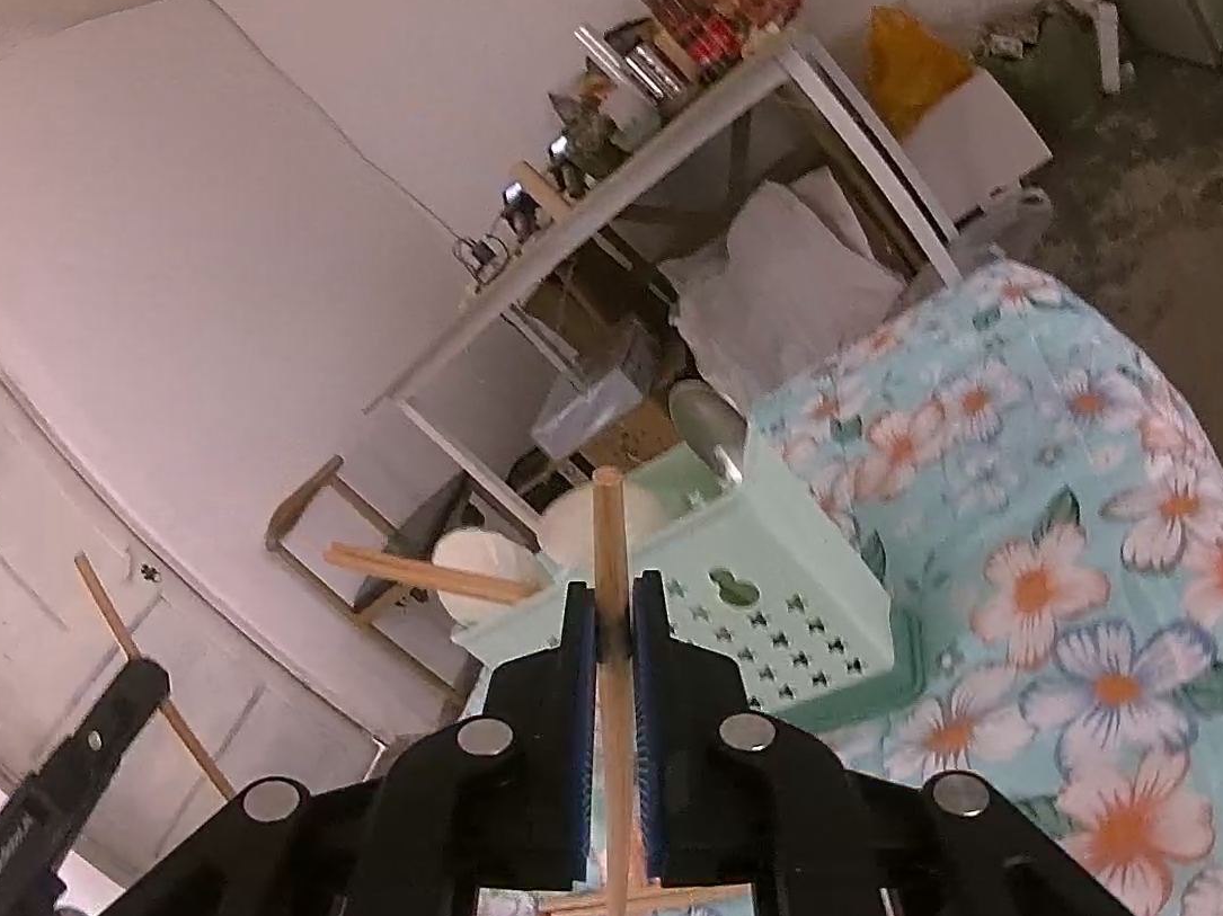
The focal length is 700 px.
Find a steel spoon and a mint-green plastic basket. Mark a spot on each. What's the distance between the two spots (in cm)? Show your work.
Steel spoon: pixel (706, 421), depth ≈ 28.3 cm
Mint-green plastic basket: pixel (761, 589), depth ≈ 27.1 cm
Difference across the image ≈ 7.1 cm
Depth difference = 28.3 − 27.1 = 1.2 cm
Straight-line distance = √(difference across the image² + depth difference²) = √(7.1² + 1.2²) = 7.2 cm
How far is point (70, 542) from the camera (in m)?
1.507
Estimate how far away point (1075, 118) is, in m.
1.484
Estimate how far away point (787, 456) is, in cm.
48.4
